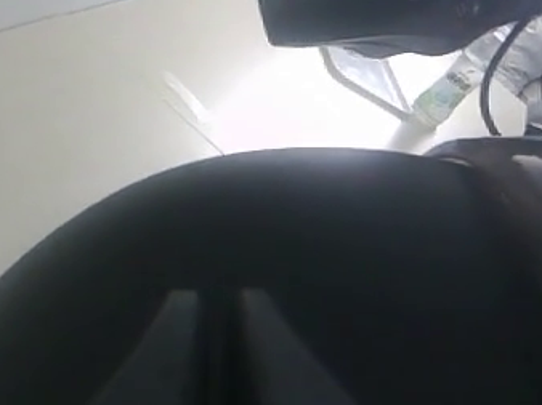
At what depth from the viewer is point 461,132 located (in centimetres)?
150.5

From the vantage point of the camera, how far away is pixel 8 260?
604 millimetres

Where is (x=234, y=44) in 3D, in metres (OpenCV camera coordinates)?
(-0.054, -0.238, 1.171)

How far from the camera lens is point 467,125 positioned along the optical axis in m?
1.567

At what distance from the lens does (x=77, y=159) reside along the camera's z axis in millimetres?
745

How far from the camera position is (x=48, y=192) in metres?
0.686

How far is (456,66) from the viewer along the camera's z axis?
4.698 ft

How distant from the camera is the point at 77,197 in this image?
70.6cm

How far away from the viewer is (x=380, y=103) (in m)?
1.359

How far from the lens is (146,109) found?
88.8 centimetres

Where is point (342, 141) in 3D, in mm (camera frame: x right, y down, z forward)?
(103, -89, 1148)

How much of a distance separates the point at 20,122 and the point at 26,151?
0.038 metres

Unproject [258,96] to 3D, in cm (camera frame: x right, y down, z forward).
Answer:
(-1.7, -14.7, 108.9)
